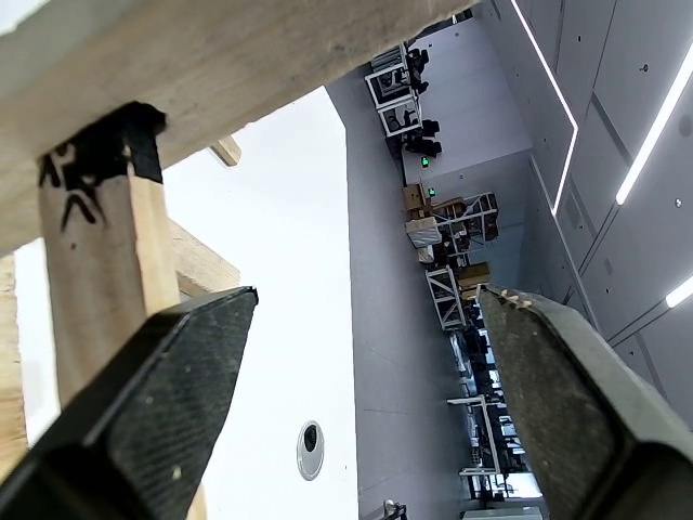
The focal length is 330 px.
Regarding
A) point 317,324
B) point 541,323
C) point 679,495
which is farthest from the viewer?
point 317,324

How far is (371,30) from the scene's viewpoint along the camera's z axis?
7.8 centimetres

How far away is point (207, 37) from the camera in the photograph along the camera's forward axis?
0.227 feet

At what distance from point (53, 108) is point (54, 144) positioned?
12 mm

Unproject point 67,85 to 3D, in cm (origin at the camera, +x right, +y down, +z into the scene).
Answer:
(-6.2, -4.2, 7.1)

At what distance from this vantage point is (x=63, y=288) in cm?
8.4

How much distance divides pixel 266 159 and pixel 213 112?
1.119 ft

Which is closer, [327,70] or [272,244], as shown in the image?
[327,70]

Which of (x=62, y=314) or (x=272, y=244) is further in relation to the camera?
(x=272, y=244)

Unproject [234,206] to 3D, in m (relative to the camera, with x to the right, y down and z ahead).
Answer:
(-0.117, -0.070, 0.326)

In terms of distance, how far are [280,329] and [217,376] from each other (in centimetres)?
27.7

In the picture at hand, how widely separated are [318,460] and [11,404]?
282mm

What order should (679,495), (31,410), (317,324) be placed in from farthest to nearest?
(317,324) > (31,410) > (679,495)

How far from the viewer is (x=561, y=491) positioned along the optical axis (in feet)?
0.204

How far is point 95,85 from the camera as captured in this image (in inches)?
2.83

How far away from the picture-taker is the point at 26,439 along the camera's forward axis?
146mm

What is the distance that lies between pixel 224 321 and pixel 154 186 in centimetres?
3.8

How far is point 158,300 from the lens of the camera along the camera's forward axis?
80 millimetres

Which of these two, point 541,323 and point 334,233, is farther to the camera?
point 334,233

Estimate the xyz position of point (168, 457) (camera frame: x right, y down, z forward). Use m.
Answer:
(-0.034, 0.034, 0.061)

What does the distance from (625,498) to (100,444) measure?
0.257 feet

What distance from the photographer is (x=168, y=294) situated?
0.083 metres

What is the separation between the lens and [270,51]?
0.076 meters
